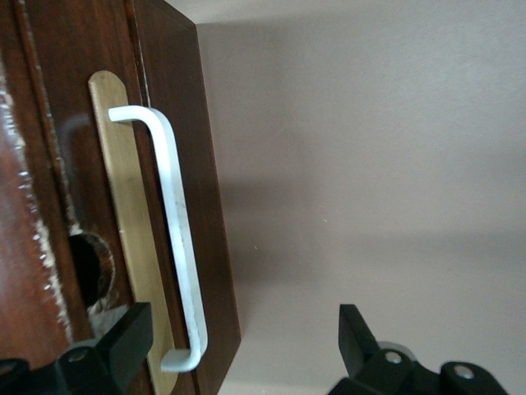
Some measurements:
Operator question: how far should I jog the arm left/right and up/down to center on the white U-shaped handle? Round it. 4 cm to the left, 4 cm down
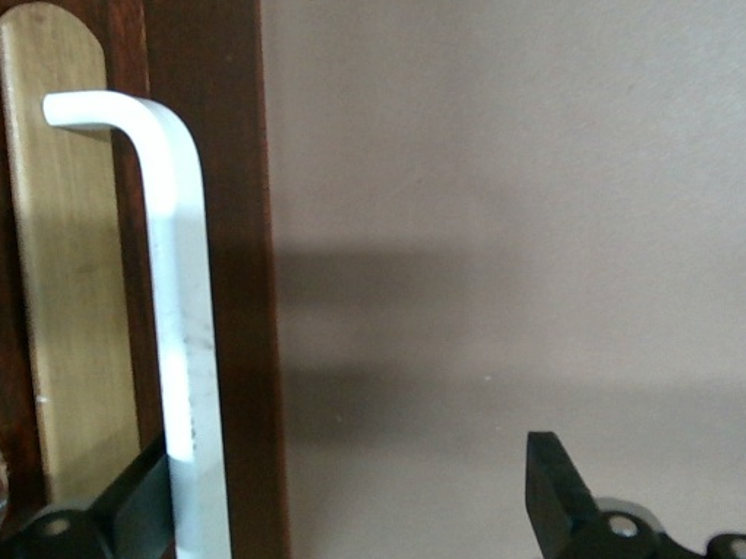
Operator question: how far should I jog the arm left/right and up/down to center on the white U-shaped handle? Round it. 4 cm to the left, 9 cm up
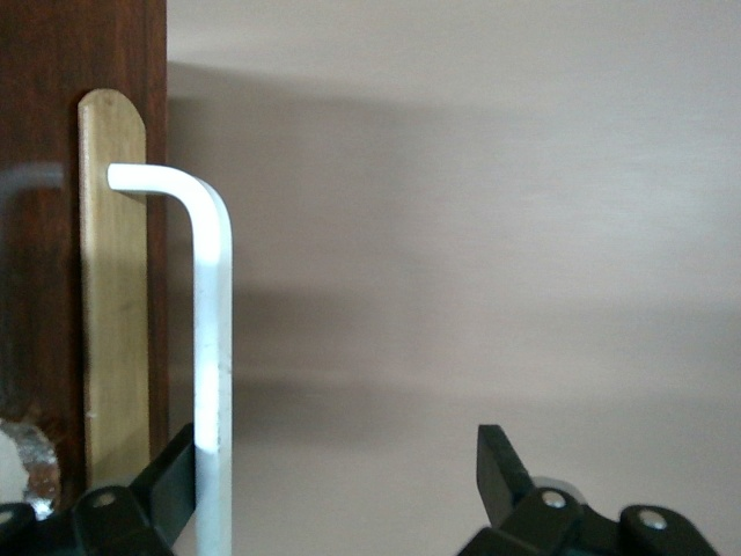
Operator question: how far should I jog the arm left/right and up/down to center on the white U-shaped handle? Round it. 6 cm to the left, 10 cm up
